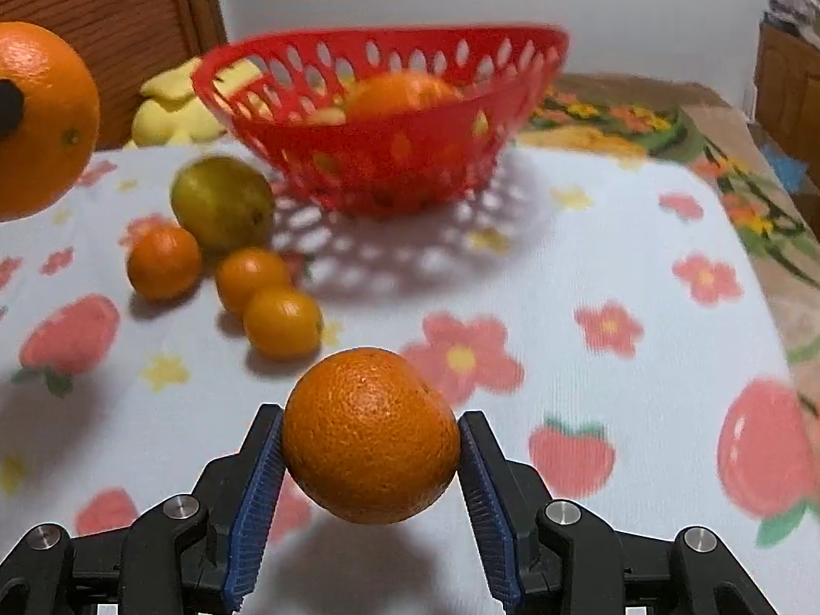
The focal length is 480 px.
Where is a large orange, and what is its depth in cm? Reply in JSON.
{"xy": [372, 440], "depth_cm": 10.0}
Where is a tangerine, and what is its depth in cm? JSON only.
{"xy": [165, 261], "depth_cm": 24.4}
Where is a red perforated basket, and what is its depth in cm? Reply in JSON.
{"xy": [402, 164], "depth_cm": 23.8}
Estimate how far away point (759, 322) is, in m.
0.19
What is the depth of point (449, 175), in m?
0.26
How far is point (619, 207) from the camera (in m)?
0.28
